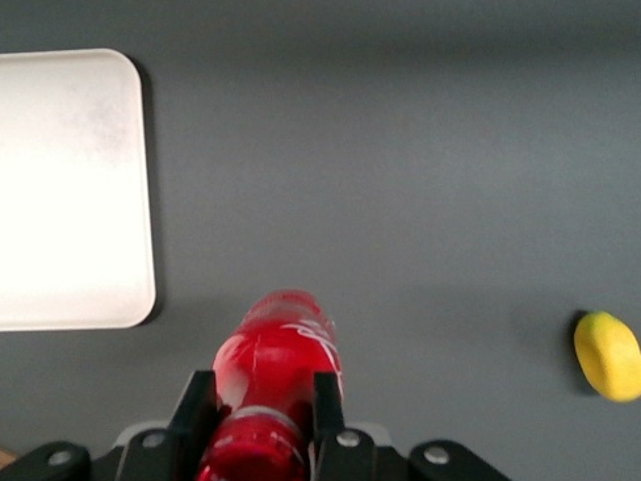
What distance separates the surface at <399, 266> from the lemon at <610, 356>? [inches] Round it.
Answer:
~8 inches
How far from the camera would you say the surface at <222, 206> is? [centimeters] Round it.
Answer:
~48 centimeters
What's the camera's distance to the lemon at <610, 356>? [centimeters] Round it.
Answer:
~47 centimeters
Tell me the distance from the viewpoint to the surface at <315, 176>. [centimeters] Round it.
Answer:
~49 centimeters
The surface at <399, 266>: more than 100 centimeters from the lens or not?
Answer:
No
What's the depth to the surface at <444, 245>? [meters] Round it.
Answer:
~0.50 meters
